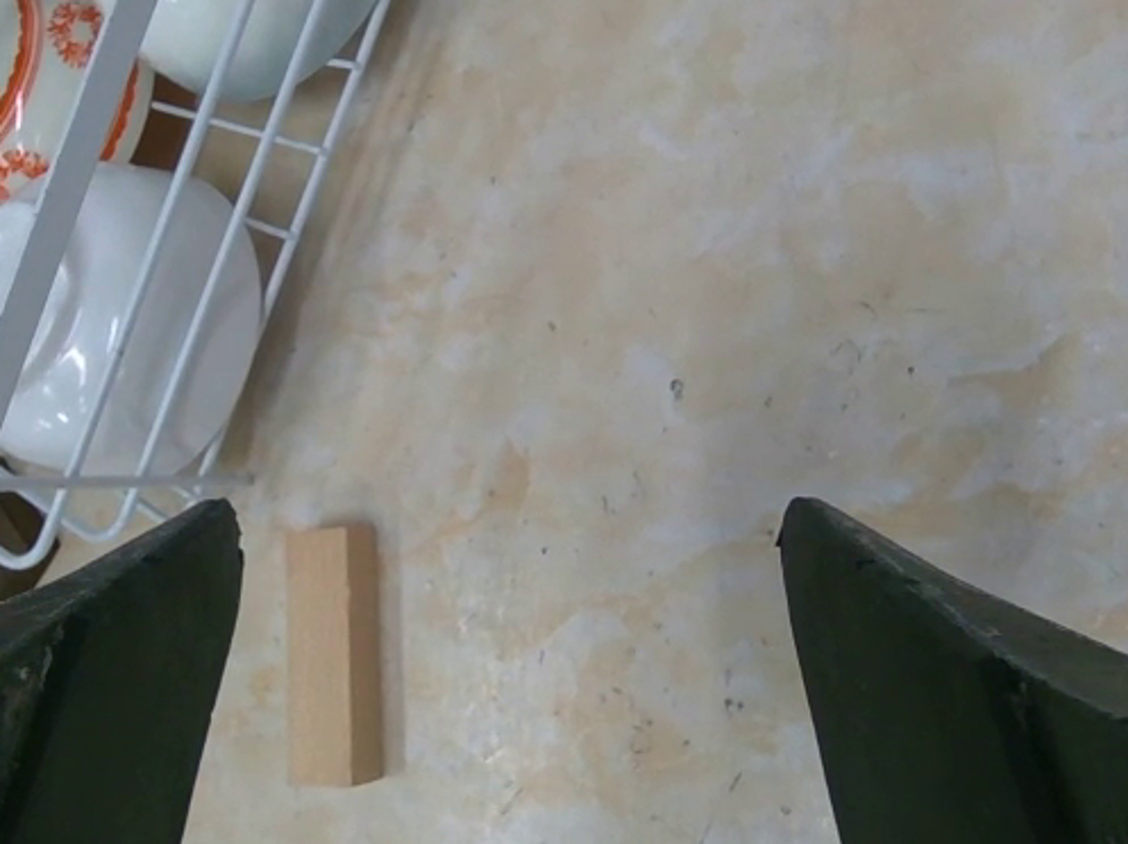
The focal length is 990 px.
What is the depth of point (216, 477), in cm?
32.5
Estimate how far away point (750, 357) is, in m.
0.26
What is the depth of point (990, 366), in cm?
23.1
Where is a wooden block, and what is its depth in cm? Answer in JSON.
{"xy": [332, 552], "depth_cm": 29.8}
